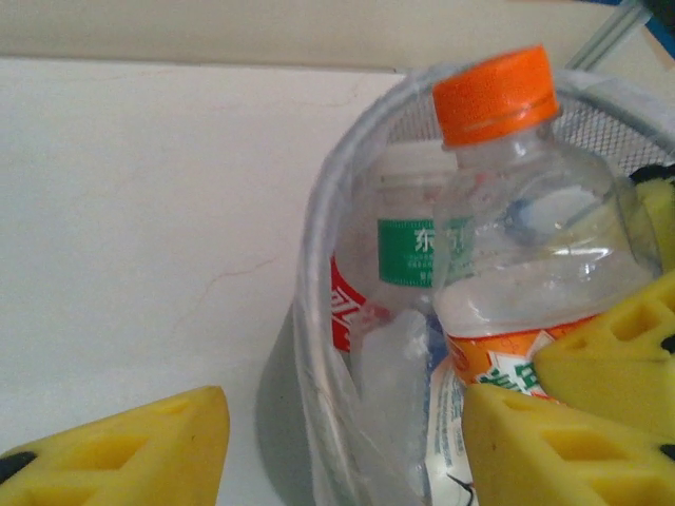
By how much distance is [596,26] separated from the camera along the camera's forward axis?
2.406ft

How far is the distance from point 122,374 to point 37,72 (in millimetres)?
351

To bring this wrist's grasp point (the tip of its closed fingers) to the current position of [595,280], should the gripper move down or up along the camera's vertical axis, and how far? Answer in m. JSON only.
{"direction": "up", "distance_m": 0.025}

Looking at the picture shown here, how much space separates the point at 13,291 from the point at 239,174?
236 mm

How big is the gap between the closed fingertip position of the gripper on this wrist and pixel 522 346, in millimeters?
70

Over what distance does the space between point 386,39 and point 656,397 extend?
2.058 ft

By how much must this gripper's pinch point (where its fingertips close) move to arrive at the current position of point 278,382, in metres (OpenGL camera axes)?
(-0.055, -0.082, -0.281)

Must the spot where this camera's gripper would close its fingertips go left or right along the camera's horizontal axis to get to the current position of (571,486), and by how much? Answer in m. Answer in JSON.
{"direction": "right", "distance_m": 0.029}

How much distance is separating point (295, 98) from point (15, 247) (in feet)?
1.17

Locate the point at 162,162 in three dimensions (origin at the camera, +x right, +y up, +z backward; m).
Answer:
(-0.188, 0.096, -0.443)

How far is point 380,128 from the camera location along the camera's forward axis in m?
0.18

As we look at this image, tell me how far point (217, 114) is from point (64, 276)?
0.820 feet

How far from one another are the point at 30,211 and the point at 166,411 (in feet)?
1.30

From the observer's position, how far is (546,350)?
12.4cm

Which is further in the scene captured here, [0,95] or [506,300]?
[0,95]

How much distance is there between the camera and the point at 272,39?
0.56m

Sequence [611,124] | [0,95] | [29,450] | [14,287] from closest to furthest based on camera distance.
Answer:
[29,450]
[611,124]
[14,287]
[0,95]

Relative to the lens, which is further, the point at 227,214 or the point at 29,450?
the point at 227,214

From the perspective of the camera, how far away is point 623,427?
69mm

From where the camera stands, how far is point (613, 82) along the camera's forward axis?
22.4 cm

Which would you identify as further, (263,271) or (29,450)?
(263,271)

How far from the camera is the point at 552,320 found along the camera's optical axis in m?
0.14

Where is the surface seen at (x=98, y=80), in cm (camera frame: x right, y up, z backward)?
(-27.3, 19.6, -46.7)

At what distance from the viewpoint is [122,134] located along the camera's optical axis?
0.44 metres

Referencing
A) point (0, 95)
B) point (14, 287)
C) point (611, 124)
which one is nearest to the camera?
point (611, 124)

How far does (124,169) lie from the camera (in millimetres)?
426

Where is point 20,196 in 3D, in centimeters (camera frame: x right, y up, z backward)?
(-29.5, 5.2, -38.1)
